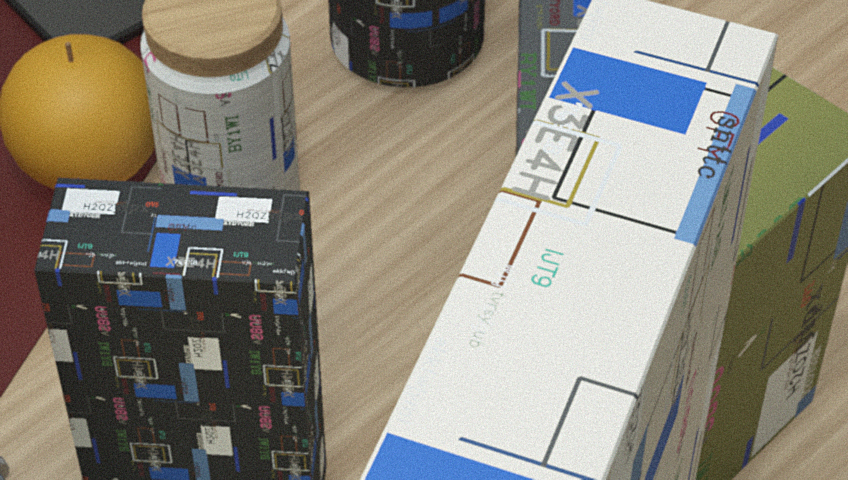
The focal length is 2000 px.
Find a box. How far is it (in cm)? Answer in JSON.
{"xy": [185, 330], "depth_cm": 69.7}
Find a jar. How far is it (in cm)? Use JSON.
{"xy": [221, 92], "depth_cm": 83.2}
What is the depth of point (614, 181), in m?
0.52
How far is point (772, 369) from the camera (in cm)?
78.5
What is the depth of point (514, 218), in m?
0.52
